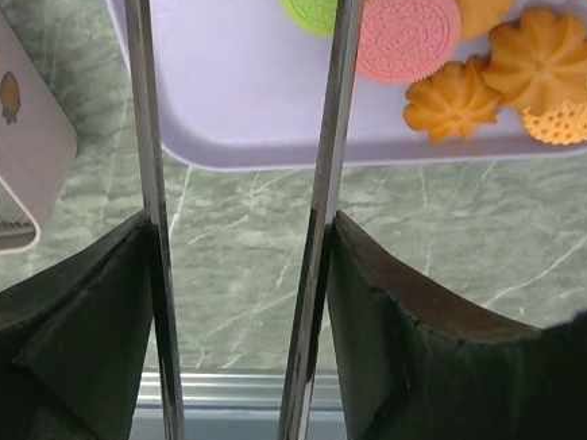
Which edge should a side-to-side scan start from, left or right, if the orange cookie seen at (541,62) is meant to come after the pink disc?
left
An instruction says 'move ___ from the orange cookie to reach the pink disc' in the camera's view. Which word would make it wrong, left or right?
right
